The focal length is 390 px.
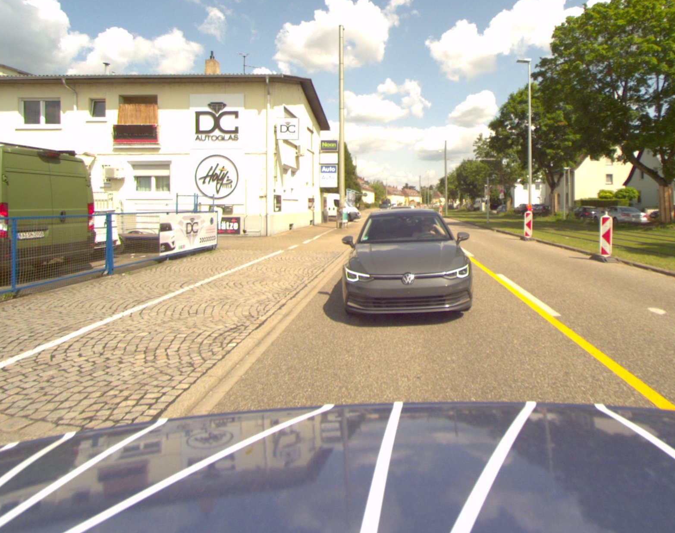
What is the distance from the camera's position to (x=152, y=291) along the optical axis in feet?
27.0

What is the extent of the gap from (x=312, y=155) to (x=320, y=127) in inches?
132

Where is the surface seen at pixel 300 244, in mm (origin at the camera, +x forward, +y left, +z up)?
(16176, 1322, 913)

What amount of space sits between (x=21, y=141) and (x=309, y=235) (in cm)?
1357

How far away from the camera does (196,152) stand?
18.5m

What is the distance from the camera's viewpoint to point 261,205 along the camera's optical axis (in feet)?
60.7

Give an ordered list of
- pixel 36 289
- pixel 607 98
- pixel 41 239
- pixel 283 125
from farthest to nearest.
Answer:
pixel 607 98 > pixel 283 125 > pixel 41 239 > pixel 36 289

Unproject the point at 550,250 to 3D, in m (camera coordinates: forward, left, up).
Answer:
(12.83, -7.51, 0.51)

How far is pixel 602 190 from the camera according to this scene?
4246 cm

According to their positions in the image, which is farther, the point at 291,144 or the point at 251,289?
the point at 291,144

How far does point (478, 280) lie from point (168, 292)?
5.98 metres

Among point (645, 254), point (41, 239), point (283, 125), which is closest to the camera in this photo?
point (41, 239)

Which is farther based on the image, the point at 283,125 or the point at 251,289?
the point at 283,125

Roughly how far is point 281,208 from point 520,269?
13090 millimetres

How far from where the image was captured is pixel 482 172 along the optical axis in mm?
65607

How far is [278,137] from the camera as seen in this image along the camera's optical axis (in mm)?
18005

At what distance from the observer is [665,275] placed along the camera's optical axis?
25.3 ft

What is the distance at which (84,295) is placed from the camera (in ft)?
26.1

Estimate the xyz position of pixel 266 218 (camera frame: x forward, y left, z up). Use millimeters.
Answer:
(18476, 3042, 2239)

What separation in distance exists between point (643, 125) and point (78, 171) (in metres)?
28.1

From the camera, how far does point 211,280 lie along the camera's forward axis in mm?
8951

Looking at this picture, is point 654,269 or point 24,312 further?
point 654,269

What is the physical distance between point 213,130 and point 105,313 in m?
13.6
